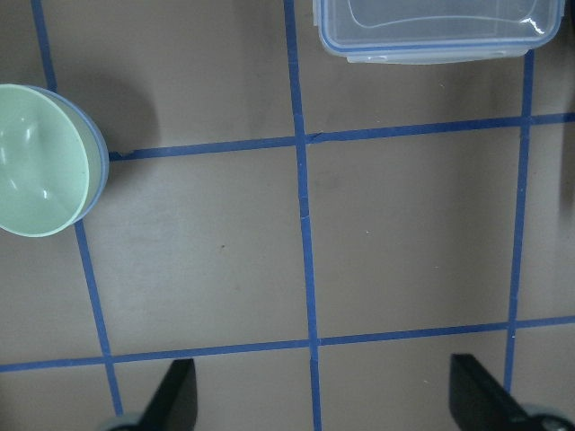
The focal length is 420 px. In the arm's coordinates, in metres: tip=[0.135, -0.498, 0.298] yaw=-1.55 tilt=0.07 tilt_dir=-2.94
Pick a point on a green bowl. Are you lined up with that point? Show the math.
Green bowl: pixel (52, 147)
Spot straight below the gripper: (297, 217)
Gap right in the picture ≈ -0.246 m
Gap up in the picture ≈ 0.082 m
Picture right, in the arm's axes = (cos(yaw), sin(yaw)) = (cos(-1.55), sin(-1.55)) = (0.021, -1.000)
Picture up, in the arm's axes = (-sin(yaw), cos(yaw)) = (1.000, 0.021)
Move = gap right × picture right + gap up × picture up = -0.246 × (0.021, -1.000) + 0.082 × (1.000, 0.021) = (0.077, 0.248) m
Target = tip + move = (0.135, -0.498) + (0.077, 0.248) = (0.212, -0.250) m
Length of the move = √(0.077² + 0.248²) = 0.260 m
Lined up (within 0.02 m)? 0.260 ≥ 0.02, so no
